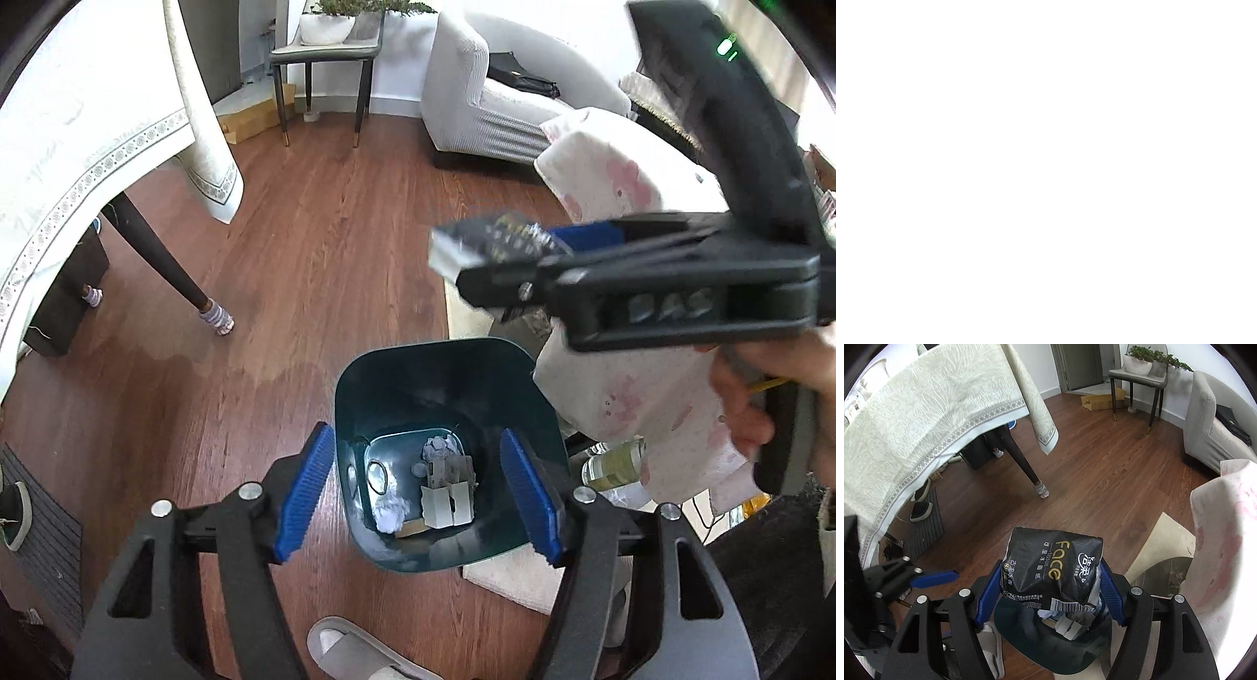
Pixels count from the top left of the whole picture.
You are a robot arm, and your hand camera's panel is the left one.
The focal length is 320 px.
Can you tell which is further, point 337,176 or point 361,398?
point 337,176

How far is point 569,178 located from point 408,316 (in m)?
0.49

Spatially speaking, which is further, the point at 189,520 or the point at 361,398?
the point at 361,398

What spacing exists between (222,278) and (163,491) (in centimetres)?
51.8

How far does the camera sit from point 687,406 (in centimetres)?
17.3

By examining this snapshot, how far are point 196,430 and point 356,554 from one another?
0.38 metres

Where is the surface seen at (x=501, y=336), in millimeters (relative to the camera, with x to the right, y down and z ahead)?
(150, -18, 545)

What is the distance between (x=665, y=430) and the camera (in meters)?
0.20

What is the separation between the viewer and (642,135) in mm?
267

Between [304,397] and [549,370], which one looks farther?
[304,397]

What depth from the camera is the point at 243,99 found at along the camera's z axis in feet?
4.69

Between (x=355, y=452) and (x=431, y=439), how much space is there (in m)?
0.13

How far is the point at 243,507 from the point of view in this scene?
6.7 centimetres

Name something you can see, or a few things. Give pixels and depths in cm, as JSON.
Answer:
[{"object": "floor", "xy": [341, 251], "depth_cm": 77.4}, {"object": "bin", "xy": [445, 377], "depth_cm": 41.7}]

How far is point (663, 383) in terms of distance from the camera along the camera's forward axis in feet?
0.62

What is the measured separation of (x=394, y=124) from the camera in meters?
1.26

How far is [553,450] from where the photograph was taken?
31.3 centimetres

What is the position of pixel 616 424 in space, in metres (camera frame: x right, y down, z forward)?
(0.182, 0.071, 0.245)
